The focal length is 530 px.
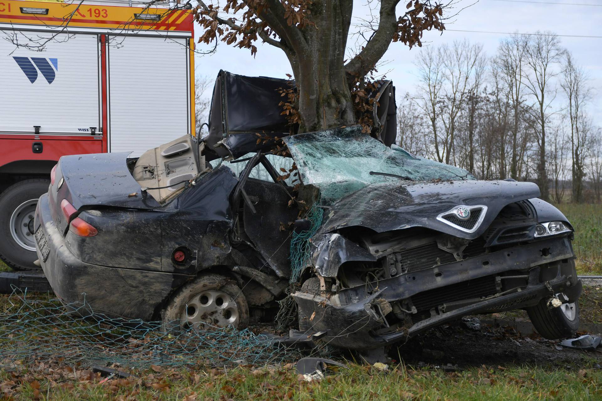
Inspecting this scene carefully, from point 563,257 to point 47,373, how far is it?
143 inches

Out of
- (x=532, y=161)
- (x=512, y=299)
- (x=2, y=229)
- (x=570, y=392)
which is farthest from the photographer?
(x=532, y=161)

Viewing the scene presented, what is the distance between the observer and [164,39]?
7074mm

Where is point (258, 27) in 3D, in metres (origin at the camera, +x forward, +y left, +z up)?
(6.55, 0.53, 2.15)

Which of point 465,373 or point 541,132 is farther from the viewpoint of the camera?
point 541,132

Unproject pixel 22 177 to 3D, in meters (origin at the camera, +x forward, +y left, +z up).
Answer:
(6.56, 3.45, 0.29)

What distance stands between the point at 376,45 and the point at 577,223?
11020 millimetres

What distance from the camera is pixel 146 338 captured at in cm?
415

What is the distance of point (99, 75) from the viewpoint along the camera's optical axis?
6.89 metres

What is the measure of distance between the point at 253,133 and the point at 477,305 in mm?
2831

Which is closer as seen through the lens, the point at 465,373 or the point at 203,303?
the point at 465,373

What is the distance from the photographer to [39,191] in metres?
6.27

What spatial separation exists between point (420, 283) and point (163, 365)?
187 cm

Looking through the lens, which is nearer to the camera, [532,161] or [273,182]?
[273,182]

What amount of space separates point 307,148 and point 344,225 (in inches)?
55.5

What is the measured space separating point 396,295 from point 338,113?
2.90 meters

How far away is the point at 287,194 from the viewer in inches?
189

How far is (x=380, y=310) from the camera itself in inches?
138

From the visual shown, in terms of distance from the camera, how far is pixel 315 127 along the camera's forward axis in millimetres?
5801

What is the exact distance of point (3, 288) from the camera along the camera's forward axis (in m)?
5.24

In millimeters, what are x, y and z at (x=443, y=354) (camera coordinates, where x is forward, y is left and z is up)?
(4391, -1184, -1277)

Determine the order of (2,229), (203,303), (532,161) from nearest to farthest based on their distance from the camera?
(203,303) → (2,229) → (532,161)

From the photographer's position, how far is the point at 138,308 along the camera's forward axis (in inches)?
167
